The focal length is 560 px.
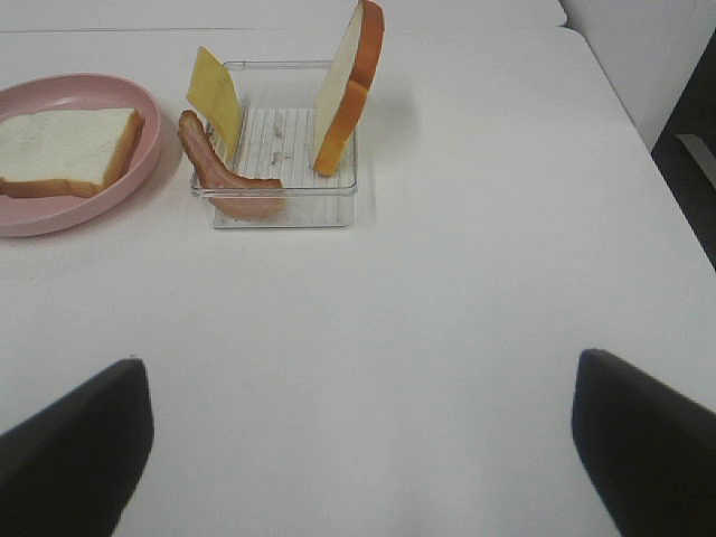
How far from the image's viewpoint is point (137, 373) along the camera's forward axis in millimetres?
112

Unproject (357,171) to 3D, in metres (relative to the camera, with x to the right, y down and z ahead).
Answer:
(-0.001, -0.072, 0.524)

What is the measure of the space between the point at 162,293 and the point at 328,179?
0.583 ft

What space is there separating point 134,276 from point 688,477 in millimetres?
427

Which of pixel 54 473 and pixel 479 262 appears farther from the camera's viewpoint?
pixel 479 262

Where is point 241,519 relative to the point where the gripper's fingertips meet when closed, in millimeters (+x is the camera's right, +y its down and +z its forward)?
(-68, 126, 207)

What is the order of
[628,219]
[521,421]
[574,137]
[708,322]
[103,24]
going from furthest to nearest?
[103,24] > [574,137] > [628,219] > [708,322] > [521,421]

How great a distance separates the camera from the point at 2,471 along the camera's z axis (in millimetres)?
76

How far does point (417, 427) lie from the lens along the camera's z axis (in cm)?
36.2

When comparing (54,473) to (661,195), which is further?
(661,195)

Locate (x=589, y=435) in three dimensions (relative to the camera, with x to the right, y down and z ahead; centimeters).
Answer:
(4.7, 3.8, 11.4)

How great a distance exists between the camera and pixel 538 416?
367mm

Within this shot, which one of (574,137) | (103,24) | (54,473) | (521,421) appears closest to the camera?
(54,473)

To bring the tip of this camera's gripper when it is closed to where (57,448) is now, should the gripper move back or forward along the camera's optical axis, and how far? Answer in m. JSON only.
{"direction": "back", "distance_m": 0.035}

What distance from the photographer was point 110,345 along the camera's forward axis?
405mm

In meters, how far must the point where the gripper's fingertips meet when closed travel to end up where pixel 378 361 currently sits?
0.279

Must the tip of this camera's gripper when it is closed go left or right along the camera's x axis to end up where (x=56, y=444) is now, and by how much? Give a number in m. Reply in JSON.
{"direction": "left", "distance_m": 0.046}

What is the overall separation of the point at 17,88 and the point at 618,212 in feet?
1.916

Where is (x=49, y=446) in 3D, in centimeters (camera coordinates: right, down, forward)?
(-4.6, 2.9, 8.4)

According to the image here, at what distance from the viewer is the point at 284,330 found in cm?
41.1

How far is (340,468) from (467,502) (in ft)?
0.254

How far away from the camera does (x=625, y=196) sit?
0.503m

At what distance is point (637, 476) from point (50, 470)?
9.5 cm

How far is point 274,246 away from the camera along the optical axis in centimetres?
46.6

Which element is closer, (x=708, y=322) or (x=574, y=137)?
(x=708, y=322)

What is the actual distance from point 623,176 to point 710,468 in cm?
49.3

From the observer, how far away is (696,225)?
144.2 centimetres
